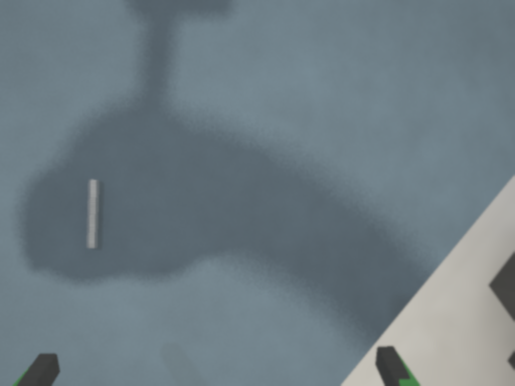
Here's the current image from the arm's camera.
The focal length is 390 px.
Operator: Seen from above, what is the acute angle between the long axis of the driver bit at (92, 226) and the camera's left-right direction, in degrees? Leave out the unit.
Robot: 89
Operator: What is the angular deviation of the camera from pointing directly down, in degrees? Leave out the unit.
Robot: 20
